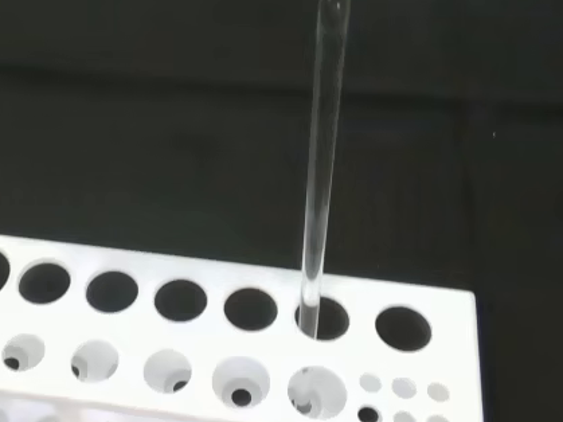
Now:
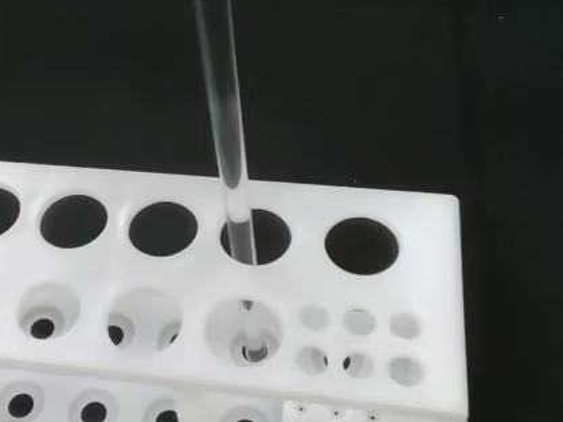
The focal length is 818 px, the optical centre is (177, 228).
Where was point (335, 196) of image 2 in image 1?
[381, 288]
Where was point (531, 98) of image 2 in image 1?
[518, 205]
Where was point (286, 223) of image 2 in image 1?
[345, 308]
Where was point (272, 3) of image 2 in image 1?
[304, 113]
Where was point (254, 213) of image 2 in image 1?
[321, 299]
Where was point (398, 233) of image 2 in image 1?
[430, 320]
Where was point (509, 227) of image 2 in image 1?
[502, 311]
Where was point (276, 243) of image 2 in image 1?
[335, 323]
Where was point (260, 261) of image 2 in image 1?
[323, 336]
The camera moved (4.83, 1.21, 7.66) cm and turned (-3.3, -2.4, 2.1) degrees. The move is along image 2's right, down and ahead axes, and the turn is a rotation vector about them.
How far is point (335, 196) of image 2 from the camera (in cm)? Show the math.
Same point in image 1: (381, 288)
Lens distortion: small
Corrected for the turn = (381, 288) rotated by (3.3, 2.4, -2.1) degrees = (419, 233)
Disparity in x = 419 − 335 = 84 px
Pixels from centre = 419 − 177 = 242 px
Depth = (focal length × move right − pixels from centre × move ahead) / disparity = (818 × 4.83 − 242 × 7.66) / 84 = (3950.94 − 1853.72) / 84 = 2097.22 / 84 = 25.0 cm
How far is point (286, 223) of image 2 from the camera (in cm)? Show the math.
Same point in image 1: (345, 308)
Lens distortion: small
Corrected for the turn = (345, 308) rotated by (3.3, 2.4, -2.1) degrees = (382, 254)
Disparity in x = 382 − 286 = 96 px
Pixels from centre = 382 − 177 = 205 px
Depth = (focal length × move right − pixels from centre × move ahead) / disparity = (818 × 4.83 − 205 × 7.66) / 96 = (3950.94 − 1570.3) / 96 = 2380.64 / 96 = 24.8 cm
